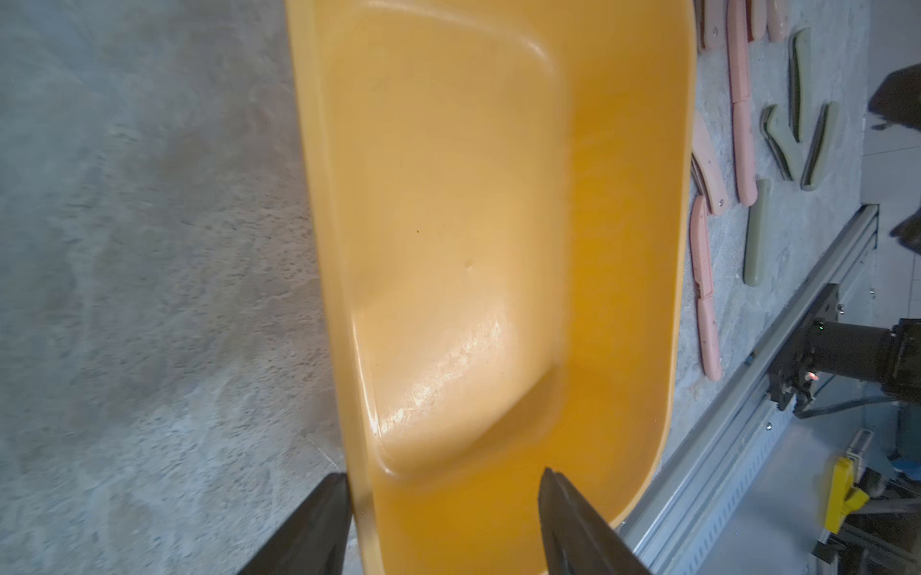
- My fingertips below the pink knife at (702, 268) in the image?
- Yes.
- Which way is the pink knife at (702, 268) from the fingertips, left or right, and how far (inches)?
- It comes to 8.9 inches right.
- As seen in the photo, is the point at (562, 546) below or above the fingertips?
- The point at (562, 546) appears below the fingertips in the photo.
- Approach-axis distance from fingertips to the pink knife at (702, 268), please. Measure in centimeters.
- About 20.4 centimeters.
